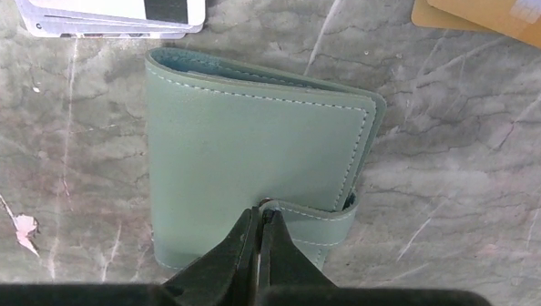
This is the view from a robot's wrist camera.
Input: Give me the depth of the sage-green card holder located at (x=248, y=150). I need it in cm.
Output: roughly 13.2cm
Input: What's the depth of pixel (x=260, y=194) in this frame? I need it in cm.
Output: roughly 14.4cm
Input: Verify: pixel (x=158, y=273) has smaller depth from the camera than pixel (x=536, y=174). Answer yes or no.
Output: no
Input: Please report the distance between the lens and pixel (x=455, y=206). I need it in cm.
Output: roughly 16.2cm
